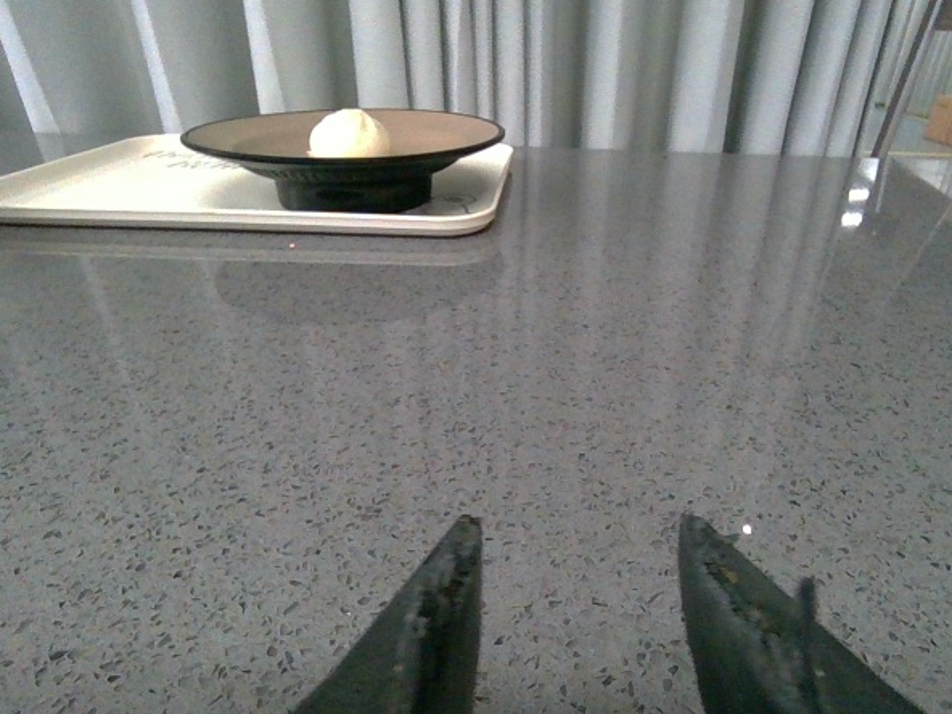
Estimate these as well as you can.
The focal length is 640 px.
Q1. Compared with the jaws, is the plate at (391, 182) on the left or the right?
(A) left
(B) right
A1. A

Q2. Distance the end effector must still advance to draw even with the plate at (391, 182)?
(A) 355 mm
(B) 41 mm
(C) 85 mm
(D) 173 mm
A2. A

